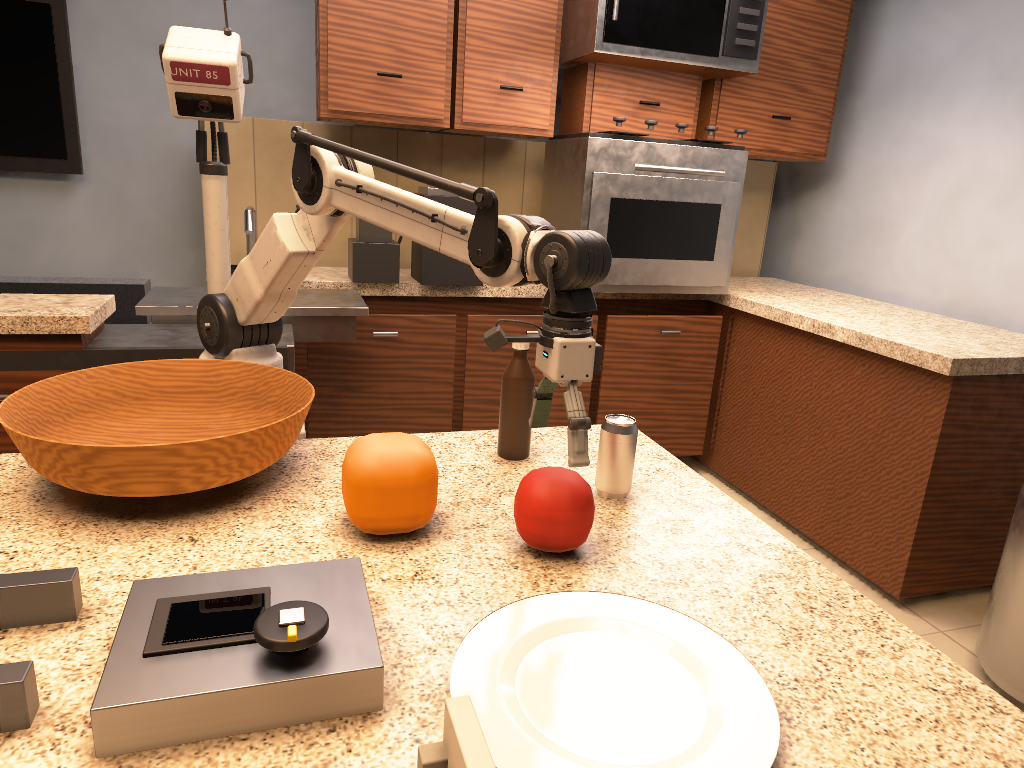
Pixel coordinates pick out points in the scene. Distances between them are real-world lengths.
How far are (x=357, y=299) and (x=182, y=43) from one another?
1.29m

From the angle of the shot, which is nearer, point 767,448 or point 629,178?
point 629,178

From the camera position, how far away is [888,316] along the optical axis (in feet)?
10.08

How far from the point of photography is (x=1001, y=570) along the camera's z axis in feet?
7.21

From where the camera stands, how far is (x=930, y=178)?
3.36 m

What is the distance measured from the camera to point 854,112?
12.425ft

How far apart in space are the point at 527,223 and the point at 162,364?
2.540 ft

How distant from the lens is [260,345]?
1.46 meters

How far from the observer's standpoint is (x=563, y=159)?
3.25m

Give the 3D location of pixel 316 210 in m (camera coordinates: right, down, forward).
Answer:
(-0.317, -0.282, 1.146)

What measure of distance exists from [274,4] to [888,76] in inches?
120.08

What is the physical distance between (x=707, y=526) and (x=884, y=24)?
3.61 meters

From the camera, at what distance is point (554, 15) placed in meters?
3.03

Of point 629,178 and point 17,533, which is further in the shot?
point 629,178

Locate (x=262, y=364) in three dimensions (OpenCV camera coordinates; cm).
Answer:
(-46.0, -3.6, 130.2)

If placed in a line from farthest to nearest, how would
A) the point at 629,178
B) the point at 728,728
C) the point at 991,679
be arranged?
the point at 629,178 > the point at 991,679 > the point at 728,728

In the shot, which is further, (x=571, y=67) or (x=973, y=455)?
(x=571, y=67)

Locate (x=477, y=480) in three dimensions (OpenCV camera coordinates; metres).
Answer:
(-0.058, 0.162, 1.185)

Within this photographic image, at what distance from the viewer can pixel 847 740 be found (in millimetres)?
668

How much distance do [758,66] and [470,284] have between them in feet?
5.28

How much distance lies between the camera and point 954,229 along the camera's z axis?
3247 mm

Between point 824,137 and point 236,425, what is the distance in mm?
3412

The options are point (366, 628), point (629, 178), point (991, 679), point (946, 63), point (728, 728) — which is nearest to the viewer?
point (728, 728)
